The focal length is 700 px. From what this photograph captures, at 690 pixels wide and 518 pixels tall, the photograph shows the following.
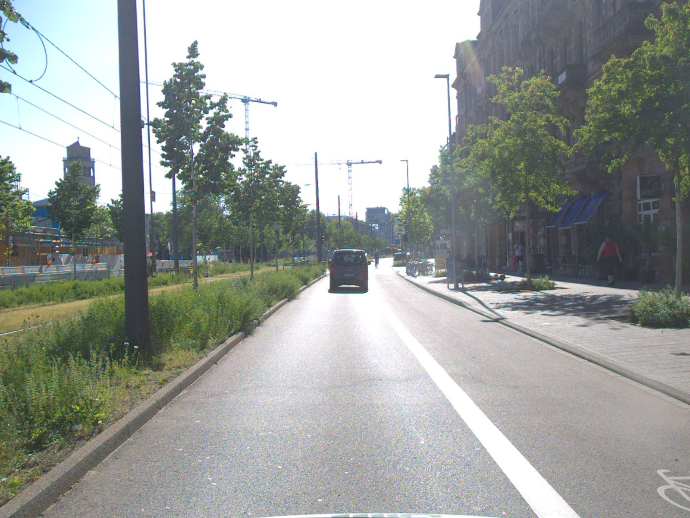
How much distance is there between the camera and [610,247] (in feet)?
80.0

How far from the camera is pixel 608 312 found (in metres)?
16.0

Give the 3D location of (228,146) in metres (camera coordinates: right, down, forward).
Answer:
(-2.52, -2.32, 15.02)

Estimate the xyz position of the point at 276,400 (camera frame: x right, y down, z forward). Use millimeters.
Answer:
(-748, 1471, 7589)

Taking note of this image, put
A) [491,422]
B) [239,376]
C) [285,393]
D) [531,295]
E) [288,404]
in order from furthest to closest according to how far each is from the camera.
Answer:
1. [531,295]
2. [239,376]
3. [285,393]
4. [288,404]
5. [491,422]

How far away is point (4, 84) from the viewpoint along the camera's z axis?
228 inches

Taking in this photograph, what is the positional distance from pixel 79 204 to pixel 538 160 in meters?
22.9

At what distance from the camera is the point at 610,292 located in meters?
20.9

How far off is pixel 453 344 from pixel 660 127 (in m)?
6.39

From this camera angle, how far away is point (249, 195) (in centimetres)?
2563

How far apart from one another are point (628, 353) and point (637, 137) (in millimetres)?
6072

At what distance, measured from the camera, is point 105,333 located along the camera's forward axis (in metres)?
11.3

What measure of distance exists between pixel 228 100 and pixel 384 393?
9660 millimetres

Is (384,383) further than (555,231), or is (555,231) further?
(555,231)

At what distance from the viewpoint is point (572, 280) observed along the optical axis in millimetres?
27907

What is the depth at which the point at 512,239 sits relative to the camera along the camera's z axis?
46043mm

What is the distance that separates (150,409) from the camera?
257 inches

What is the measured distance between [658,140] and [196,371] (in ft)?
32.7

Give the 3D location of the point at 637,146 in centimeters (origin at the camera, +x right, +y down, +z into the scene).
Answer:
(616, -224, 1459)

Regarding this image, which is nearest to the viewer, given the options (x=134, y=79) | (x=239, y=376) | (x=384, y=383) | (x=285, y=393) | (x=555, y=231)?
(x=285, y=393)

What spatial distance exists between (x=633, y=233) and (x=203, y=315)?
20.0 meters

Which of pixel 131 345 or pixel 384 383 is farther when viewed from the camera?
pixel 131 345

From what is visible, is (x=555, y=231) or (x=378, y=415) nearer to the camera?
(x=378, y=415)
